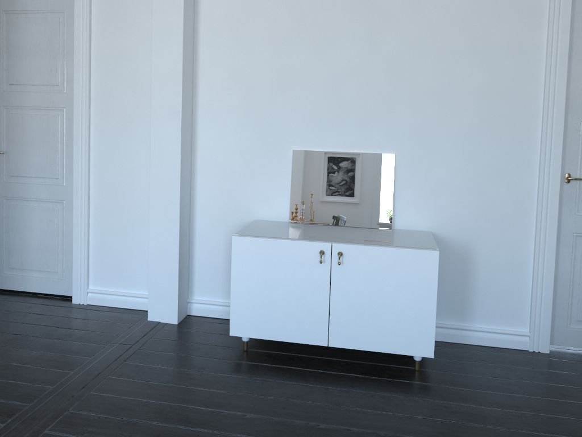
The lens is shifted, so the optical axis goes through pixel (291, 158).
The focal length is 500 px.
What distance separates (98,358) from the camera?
2946 millimetres

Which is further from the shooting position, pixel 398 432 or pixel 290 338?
pixel 290 338

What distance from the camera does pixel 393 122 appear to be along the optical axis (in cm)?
334

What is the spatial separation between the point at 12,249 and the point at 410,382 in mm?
3167

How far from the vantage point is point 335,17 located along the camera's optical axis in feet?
11.1

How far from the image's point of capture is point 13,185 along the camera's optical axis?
396 centimetres

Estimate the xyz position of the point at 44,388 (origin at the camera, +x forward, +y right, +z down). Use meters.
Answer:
(2.60, -1.28, 1.19)

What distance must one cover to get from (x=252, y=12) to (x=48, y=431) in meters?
2.68

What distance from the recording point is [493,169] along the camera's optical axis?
324cm

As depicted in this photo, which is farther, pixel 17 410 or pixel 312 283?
pixel 312 283

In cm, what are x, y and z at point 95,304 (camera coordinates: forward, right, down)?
(380, -149, 110)

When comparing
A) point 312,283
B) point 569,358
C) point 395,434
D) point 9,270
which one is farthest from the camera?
point 9,270

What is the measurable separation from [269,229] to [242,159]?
395cm

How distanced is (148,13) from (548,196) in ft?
9.82

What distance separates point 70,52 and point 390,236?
613 centimetres

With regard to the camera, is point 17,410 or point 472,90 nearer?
point 17,410

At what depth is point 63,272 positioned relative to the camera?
12.9ft

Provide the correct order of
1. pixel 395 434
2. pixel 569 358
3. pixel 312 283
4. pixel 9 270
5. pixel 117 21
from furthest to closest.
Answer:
pixel 9 270
pixel 117 21
pixel 569 358
pixel 312 283
pixel 395 434

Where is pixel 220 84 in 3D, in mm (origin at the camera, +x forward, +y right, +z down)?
(3550, -498, -526)

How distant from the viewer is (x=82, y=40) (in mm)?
3696

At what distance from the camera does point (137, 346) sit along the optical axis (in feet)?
10.2

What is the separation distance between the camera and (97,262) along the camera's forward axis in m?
3.80

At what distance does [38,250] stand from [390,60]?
10.0ft
